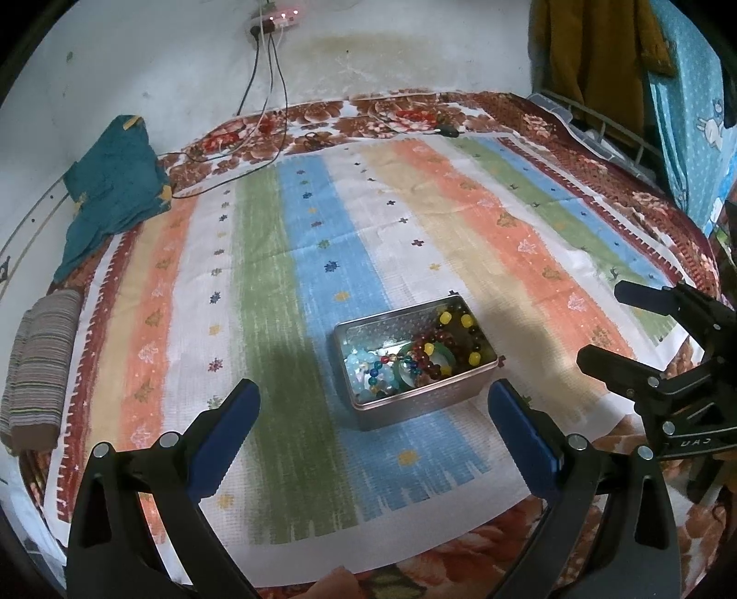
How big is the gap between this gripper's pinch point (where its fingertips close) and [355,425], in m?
0.165

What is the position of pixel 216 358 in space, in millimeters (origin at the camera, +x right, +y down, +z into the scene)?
(-202, 70, 321)

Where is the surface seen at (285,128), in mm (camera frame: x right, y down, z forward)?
(-300, -596, 798)

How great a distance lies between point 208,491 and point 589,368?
0.572 feet

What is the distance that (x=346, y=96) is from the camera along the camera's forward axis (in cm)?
84.5

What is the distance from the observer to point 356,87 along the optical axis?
835mm

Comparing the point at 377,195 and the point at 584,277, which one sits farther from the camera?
the point at 377,195

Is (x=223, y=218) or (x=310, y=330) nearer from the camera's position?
(x=310, y=330)

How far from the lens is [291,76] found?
2.412ft

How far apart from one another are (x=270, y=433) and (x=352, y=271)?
0.816ft

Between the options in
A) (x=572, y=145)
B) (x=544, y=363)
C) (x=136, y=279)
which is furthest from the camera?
(x=572, y=145)

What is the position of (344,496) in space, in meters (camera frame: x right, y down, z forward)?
(-0.027, 0.177, 0.217)

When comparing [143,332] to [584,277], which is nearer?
[143,332]

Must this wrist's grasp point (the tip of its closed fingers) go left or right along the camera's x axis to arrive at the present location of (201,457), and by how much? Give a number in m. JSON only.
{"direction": "left", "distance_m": 0.050}

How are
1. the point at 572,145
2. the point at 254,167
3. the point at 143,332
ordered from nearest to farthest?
the point at 143,332 < the point at 254,167 < the point at 572,145

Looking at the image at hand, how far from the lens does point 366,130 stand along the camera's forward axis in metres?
0.775

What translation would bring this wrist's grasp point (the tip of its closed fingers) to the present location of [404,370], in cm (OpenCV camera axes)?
(3.5, 3.9, 17.8)

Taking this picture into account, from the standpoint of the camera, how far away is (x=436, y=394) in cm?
24.2

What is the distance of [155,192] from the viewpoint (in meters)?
0.601

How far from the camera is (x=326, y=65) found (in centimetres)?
73.8

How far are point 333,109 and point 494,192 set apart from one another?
0.655 meters

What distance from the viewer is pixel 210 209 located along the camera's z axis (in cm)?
54.8

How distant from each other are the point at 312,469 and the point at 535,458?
0.760 ft

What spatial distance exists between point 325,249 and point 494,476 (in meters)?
0.393

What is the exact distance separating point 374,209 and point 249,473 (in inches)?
18.00

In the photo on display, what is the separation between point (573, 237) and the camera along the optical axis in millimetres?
461

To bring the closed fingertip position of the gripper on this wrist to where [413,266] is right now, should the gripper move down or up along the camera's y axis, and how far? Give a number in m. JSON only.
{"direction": "up", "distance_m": 0.090}
